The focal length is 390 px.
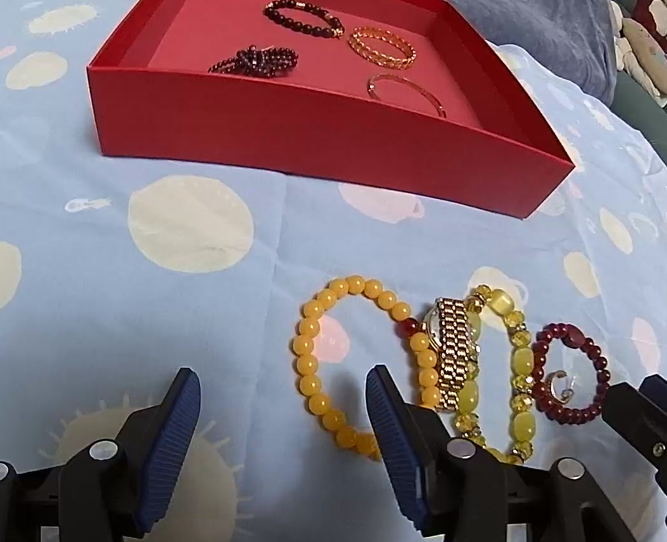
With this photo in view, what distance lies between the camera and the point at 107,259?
13.0cm

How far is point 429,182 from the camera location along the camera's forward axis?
0.620 ft

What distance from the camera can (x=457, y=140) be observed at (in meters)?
0.165

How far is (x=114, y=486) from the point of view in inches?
2.40

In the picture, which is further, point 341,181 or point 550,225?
point 550,225

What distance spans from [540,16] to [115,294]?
1.299 m

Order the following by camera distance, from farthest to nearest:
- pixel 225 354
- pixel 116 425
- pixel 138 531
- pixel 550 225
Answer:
pixel 550 225 > pixel 225 354 > pixel 116 425 > pixel 138 531

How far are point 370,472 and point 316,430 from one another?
0.025 metres

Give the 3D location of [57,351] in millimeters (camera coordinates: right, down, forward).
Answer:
(-93, 28, 107)

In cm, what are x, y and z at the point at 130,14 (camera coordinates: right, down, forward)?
(-9.3, -12.6, 14.0)

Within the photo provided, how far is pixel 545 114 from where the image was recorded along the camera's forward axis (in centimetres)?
33.6

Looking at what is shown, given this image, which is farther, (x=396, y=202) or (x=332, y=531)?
(x=396, y=202)

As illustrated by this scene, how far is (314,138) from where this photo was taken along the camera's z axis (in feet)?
0.528

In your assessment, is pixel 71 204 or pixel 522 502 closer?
pixel 522 502

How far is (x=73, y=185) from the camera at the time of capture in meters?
0.140

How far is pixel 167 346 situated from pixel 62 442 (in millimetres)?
50

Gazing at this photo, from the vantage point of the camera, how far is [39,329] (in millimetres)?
108

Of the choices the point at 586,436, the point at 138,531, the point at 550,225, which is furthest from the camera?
the point at 550,225

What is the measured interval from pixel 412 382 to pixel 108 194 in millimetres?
147

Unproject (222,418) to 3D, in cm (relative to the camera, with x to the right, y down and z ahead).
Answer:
(-3.5, 4.8, 11.6)

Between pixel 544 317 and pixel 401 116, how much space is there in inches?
4.95

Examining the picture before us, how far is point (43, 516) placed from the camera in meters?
0.053

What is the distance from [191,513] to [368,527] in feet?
0.192
